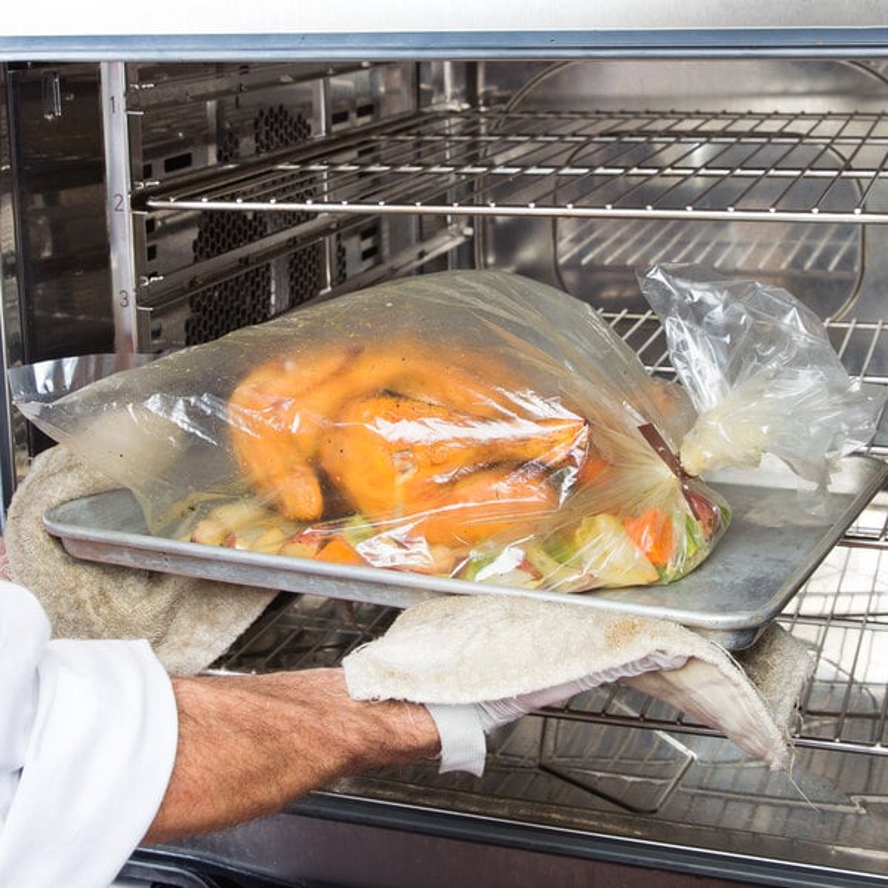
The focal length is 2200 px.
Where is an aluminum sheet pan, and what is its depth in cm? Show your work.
Position in the image: (696, 598)
Edges: (68, 551), (838, 539)
Size in the image = √((838 − 68)² + (551 − 539)²) = 770 px
True size ≈ 43.7 cm
Distance from the camera = focal length × true size ÷ size in the image = 2200 × 43.7 ÷ 770 = 124.9 cm
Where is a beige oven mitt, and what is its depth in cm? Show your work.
Position in the image: (574, 660)
Edges: (348, 656), (801, 687)
Size in the image = √((801 − 348)² + (687 − 656)²) = 454 px
True size ≈ 24.1 cm
Distance from the camera = focal length × true size ÷ size in the image = 2200 × 24.1 ÷ 454 = 116.8 cm
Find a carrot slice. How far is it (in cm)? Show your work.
Position in the image: (653, 535)
Edges: (641, 514), (668, 563)
Size in the image = √((668 − 641)² + (563 − 514)²) = 56 px
True size ≈ 3.1 cm
Distance from the camera = focal length × true size ÷ size in the image = 2200 × 3.1 ÷ 56 = 121.8 cm
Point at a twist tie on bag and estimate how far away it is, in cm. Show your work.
Position in the image: (671, 463)
Edges: (646, 422), (702, 518)
Size in the image = √((702 − 646)² + (518 − 422)²) = 111 px
True size ≈ 6.4 cm
Distance from the camera = focal length × true size ÷ size in the image = 2200 × 6.4 ÷ 111 = 126.8 cm
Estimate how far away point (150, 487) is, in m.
1.30
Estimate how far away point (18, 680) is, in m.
1.07
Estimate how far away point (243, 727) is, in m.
1.15
